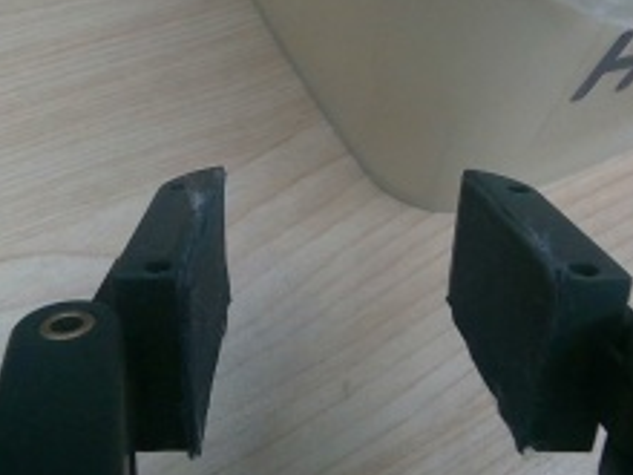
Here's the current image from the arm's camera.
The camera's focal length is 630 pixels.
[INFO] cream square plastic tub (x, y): x=479, y=41
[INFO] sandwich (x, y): not found
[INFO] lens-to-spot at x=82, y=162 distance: 0.174 metres
